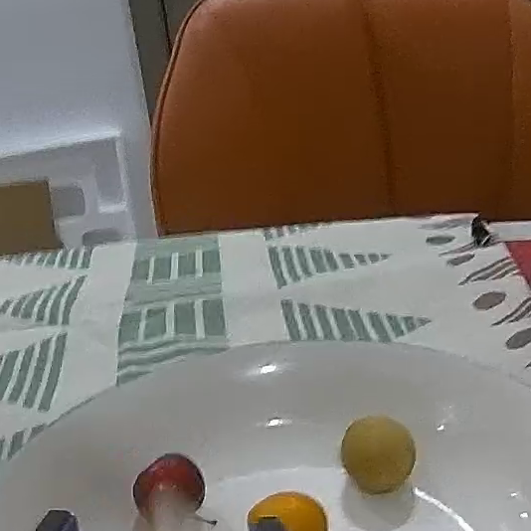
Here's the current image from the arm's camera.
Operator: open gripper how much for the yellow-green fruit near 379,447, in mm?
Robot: 27 mm
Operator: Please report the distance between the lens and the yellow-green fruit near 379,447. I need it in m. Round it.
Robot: 0.25 m
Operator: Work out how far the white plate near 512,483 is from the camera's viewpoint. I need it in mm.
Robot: 226 mm
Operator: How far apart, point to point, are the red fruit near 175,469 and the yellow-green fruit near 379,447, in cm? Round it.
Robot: 7 cm
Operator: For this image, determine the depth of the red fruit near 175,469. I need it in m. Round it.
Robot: 0.25 m
